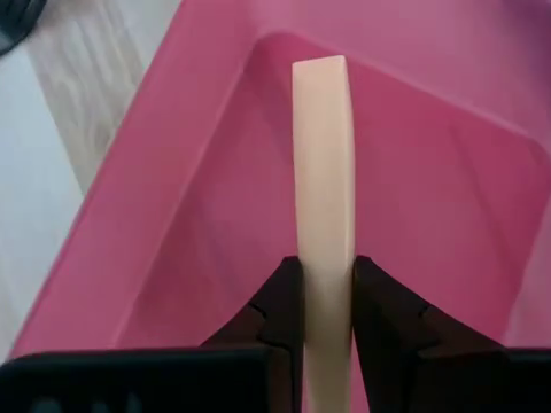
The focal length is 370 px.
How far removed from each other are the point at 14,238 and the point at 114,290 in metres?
0.052

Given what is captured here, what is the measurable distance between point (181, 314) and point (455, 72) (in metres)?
0.182

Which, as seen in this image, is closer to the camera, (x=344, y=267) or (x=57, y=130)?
(x=344, y=267)

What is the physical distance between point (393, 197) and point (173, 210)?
0.106m

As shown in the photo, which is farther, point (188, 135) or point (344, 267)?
point (188, 135)

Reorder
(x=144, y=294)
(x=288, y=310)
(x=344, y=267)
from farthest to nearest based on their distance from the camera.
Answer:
1. (x=144, y=294)
2. (x=344, y=267)
3. (x=288, y=310)

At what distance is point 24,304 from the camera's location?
17.2 cm

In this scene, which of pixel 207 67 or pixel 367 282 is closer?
pixel 367 282

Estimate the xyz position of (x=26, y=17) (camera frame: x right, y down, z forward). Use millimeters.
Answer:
(-117, -89, 180)

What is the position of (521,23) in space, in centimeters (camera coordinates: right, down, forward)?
(13.1, -9.8, 19.1)

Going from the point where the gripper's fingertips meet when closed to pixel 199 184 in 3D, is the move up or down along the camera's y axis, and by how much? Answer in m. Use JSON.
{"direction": "up", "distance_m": 0.031}

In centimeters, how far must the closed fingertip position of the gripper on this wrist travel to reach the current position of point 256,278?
7.2

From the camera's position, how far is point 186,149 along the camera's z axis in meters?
0.180

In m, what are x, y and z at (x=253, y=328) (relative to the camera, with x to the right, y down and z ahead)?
(-0.004, 0.021, 0.065)

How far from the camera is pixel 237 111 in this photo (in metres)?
0.182

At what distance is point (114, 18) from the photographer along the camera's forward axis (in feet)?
0.604

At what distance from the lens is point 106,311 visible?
172 millimetres

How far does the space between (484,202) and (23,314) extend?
0.744 feet

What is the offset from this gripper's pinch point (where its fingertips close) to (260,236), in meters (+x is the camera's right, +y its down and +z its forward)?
(-0.022, -0.006, 0.068)

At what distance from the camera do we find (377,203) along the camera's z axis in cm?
18.1

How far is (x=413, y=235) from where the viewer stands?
18.0 cm

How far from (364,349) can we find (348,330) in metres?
0.012

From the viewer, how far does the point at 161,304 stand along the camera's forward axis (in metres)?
0.173

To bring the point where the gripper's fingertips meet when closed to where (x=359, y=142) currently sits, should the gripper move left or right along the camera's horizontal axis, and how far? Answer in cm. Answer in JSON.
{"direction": "right", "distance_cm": 2.7}

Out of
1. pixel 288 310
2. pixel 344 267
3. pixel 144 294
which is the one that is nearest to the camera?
pixel 288 310

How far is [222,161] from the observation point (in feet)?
0.589
